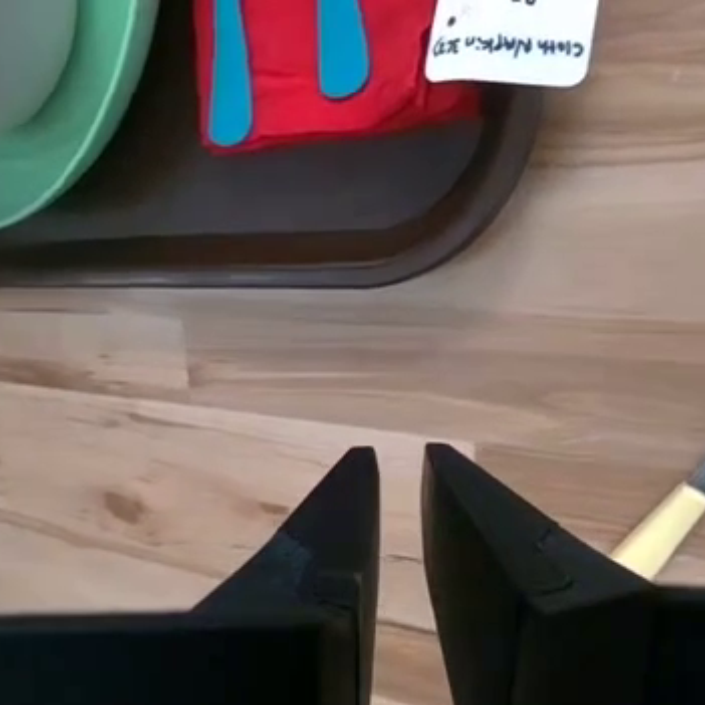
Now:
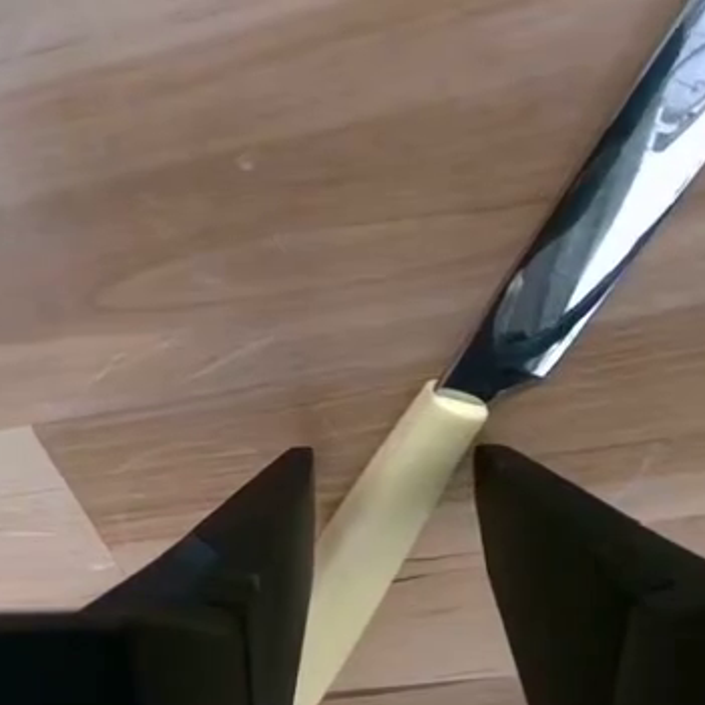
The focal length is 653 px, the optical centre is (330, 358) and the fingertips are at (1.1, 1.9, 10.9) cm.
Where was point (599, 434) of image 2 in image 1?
out of view
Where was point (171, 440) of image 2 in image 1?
[535, 470]
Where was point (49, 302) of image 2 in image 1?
[517, 392]
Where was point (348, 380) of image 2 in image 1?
[623, 467]
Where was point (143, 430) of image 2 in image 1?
[525, 461]
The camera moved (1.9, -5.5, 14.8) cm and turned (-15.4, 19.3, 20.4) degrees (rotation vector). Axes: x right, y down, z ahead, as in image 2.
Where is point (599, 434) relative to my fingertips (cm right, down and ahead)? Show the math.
Match in image 1: out of view, so can't triangulate
Depth by eye ≈ 10.8 cm
Right of the camera = (x − centre x) × depth ÷ focal length = (599 − 330) × 10.8 ÷ 653 = 4.4 cm
Down from the camera = (y − centre y) × depth ÷ focal length = (434 − 358) × 10.8 ÷ 653 = 1.3 cm
From the fingertips = (right, down, depth) − fingertips = (4.4, 1.3, 10.8) − (1.1, 1.9, 10.9) = (3.3, -0.6, -0.1) cm
Between the fingers? maybe
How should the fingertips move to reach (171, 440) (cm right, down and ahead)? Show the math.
Match in image 1: (535, 470)
Lens distortion: small
Without the rotation = (535, 470) rotated by (15.4, -19.3, -20.4) degrees = (306, 257)
Parallax in y = 257 − 440 = -183 px
Pixels from centre = 257 − 358 = -101 px
Depth = (focal length × move down − pixels from centre × move ahead) ÷ parallax = (653 × (-5.5) − (-101) × 14.8) ÷ (-183) = (-3591.5 − (-1494.8)) ÷ (-183) = -2096.7 ÷ (-183) = 11.5 cm
Right of the camera = (x − centre x) × depth ÷ focal length = (171 − 330) × 11.5 ÷ 653 = -2.8 cm
Down from the camera = (y − centre y) × depth ÷ focal length = (440 − 358) × 11.5 ÷ 653 = 1.4 cm
From the fingertips = (right, down, depth) − fingertips = (-2.8, 1.4, 11.5) − (1.1, 1.9, 10.9) = (-3.9, -0.5, 0.6) cm
Between the fingers? maybe
